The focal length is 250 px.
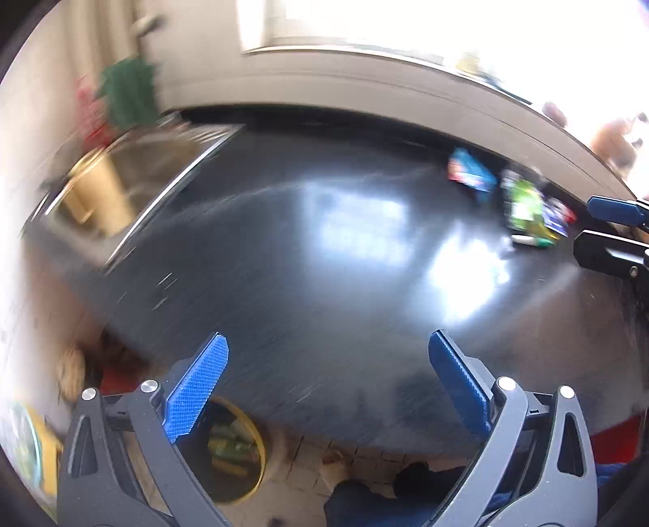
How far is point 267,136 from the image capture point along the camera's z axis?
0.445m

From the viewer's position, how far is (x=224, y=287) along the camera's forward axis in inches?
9.63

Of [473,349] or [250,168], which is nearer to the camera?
[473,349]

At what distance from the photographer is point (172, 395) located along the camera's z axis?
6.4 centimetres

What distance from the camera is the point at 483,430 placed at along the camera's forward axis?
54 millimetres

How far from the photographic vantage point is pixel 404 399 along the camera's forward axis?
187 mm

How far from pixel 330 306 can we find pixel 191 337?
14.2 cm

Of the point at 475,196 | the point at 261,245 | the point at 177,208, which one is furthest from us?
the point at 475,196

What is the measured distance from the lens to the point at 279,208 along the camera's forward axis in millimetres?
317

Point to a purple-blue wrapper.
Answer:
(557, 217)

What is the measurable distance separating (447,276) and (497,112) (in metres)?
0.378

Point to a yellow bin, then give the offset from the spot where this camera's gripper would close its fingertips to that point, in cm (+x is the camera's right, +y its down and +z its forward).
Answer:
(235, 450), offset (-23.4, 45.5, 35.0)

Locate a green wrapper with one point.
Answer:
[525, 207]

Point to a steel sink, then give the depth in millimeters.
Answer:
(134,190), 561 millimeters

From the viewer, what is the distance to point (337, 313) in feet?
0.769

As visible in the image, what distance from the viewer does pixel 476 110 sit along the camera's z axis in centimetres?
35.4

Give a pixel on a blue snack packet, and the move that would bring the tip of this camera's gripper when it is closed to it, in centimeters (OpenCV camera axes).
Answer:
[473,172], offset (26.7, -19.8, 24.0)

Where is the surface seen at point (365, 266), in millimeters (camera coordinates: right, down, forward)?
(44, 4, 268)

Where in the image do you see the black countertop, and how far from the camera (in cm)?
(283, 251), 27.6 cm

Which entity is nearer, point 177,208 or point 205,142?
point 177,208

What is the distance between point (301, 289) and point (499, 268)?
0.849 feet

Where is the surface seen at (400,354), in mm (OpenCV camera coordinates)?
(70, 84, 212)

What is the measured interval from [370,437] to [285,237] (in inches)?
8.94
